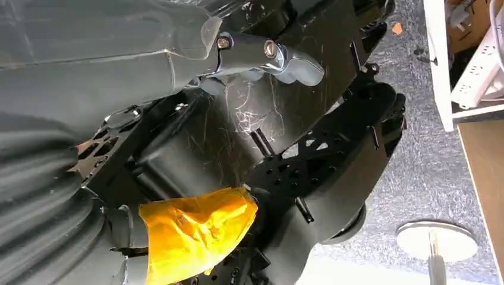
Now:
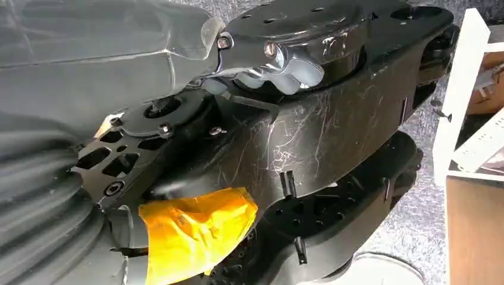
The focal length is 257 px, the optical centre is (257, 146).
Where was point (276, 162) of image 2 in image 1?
[242, 123]
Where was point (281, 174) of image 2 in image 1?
[252, 134]
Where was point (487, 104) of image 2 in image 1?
[470, 37]
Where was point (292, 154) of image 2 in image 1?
[253, 112]
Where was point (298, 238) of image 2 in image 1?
[297, 199]
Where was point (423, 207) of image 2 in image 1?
[446, 160]
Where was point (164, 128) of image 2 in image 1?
[134, 111]
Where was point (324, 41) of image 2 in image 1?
[243, 8]
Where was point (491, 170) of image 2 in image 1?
[493, 101]
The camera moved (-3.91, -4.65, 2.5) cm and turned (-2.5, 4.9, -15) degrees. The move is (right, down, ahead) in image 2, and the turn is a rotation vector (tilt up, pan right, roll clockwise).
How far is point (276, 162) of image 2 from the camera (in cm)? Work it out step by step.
Match in image 1: (242, 123)
Lens distortion: small
With the camera's turn undone = (242, 123) rotated by (2.5, -4.9, 15) degrees = (228, 106)
Disparity in y = 106 - 162 = -56 px
Pixels from centre = 106 - 146 = -40 px
Depth = (focal length * move down - pixels from centre * move ahead) / disparity = (257 * (-4.65) - (-40) * 2.5) / (-56) = (-1195.05 - (-100)) / (-56) = -1095.05 / (-56) = 19.6 cm
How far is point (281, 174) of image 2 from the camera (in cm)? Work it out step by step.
Match in image 1: (252, 134)
Lens distortion: small
With the camera's turn undone = (252, 134) rotated by (2.5, -4.9, 15) degrees = (235, 119)
Disparity in y = 119 - 174 = -55 px
Pixels from centre = 119 - 146 = -27 px
Depth = (focal length * move down - pixels from centre * move ahead) / disparity = (257 * (-4.65) - (-27) * 2.5) / (-55) = (-1195.05 - (-67.5)) / (-55) = -1127.55 / (-55) = 20.5 cm
